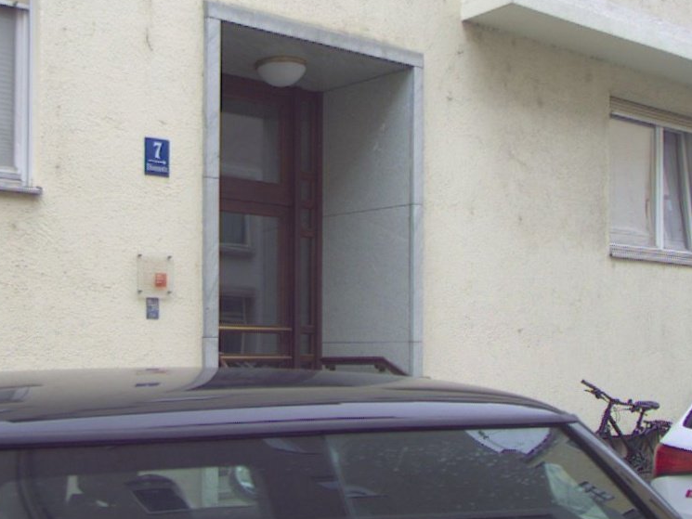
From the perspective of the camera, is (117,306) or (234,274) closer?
(117,306)

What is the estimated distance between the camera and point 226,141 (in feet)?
31.5

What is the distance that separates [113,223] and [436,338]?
10.5 ft

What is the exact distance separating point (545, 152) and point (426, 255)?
1.85 m

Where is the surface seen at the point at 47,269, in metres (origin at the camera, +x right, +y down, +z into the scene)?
(-1.89, 0.05, 5.62)

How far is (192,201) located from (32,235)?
1.24 m

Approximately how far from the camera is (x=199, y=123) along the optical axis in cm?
642

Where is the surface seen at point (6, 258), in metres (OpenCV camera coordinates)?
(-2.10, -0.02, 5.44)

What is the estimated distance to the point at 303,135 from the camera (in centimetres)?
856

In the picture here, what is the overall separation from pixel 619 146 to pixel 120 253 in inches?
243

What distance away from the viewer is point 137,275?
19.9 feet

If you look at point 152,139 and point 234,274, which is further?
point 234,274

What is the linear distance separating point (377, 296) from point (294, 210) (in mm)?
1281

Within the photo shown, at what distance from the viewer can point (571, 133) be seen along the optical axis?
31.0ft

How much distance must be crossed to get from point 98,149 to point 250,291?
352cm

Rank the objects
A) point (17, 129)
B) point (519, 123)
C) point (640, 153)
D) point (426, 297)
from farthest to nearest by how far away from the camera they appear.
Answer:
point (640, 153), point (519, 123), point (426, 297), point (17, 129)

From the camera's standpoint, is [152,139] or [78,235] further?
[152,139]

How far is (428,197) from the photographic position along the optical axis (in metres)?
8.09

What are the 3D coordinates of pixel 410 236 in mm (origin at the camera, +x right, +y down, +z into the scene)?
(492, -178, 7801)

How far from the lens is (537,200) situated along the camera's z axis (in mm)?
9031

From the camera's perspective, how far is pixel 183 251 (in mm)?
6312

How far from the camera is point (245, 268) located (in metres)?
9.30

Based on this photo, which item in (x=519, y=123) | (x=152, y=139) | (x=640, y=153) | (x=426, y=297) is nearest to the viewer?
(x=152, y=139)
